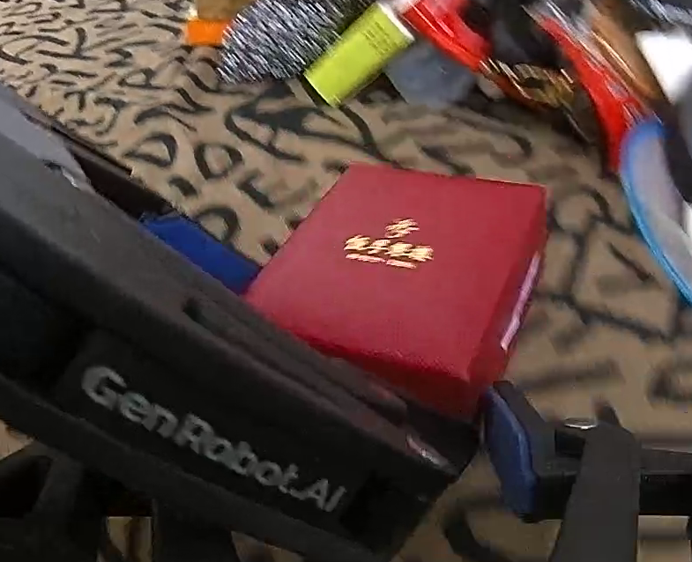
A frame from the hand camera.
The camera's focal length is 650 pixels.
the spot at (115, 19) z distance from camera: 0.439 m
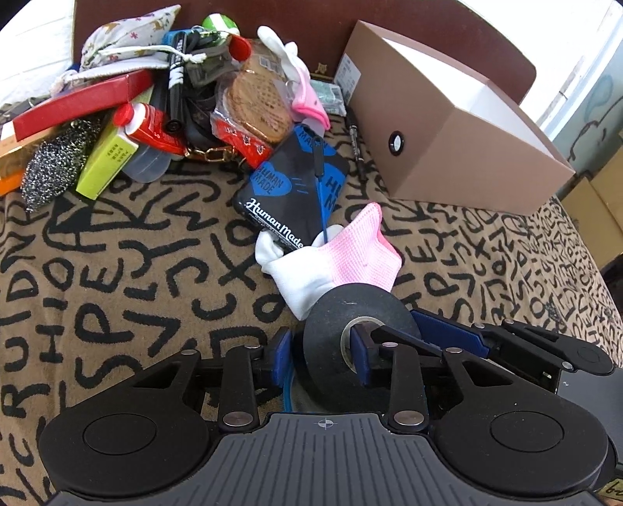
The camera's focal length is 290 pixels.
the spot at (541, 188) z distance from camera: 0.320 m
